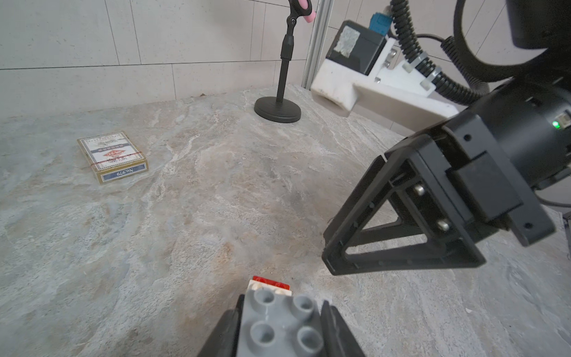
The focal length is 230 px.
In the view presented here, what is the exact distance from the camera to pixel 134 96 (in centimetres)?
45.2

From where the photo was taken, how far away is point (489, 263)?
0.296 m

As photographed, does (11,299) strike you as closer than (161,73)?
Yes

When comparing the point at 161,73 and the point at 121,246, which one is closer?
the point at 121,246

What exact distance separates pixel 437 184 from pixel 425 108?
43 mm

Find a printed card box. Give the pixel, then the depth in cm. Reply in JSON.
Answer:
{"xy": [112, 157], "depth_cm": 29.1}

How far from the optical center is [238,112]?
49.7cm

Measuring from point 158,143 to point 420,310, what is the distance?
0.397 meters

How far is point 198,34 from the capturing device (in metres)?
0.488

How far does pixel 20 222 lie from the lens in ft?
0.718

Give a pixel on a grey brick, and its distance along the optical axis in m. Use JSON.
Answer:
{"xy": [280, 329], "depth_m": 0.078}

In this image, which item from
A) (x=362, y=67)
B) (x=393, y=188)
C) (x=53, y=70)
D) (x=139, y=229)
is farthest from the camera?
(x=53, y=70)

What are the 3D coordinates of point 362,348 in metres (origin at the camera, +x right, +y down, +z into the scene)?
(0.064, 0.133, 0.192)

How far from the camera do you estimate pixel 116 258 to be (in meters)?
0.210

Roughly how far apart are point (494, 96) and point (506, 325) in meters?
0.231

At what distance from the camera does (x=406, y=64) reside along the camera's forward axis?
0.498 feet

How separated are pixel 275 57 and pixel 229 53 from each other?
15.7cm

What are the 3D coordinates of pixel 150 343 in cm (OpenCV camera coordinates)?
(-10.0, 11.4, 16.7)

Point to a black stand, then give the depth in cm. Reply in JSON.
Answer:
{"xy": [277, 107], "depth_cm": 52.7}

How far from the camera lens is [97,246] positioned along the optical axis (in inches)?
8.46
